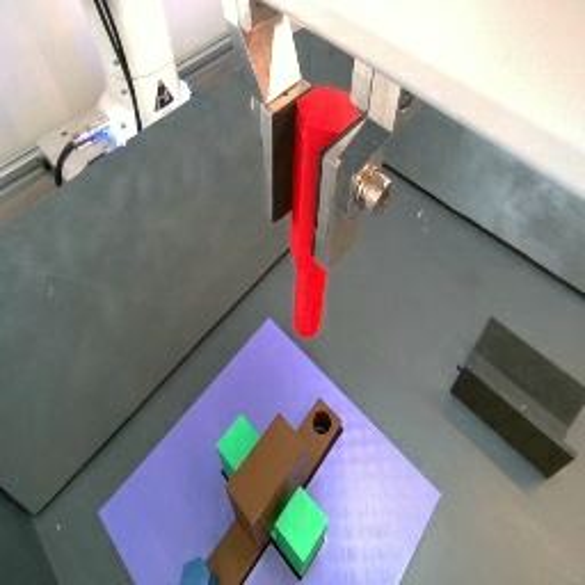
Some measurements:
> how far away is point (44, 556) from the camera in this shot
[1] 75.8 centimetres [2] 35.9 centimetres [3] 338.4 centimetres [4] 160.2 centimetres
2
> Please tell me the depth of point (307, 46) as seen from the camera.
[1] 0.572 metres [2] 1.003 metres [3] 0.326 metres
1
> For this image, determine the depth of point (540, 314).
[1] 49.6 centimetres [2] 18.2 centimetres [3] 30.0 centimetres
1
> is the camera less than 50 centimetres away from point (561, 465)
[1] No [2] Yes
2
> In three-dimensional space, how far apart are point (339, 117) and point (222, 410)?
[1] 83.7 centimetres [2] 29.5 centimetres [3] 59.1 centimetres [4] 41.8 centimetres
2
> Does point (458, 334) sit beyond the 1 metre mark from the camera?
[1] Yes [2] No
2
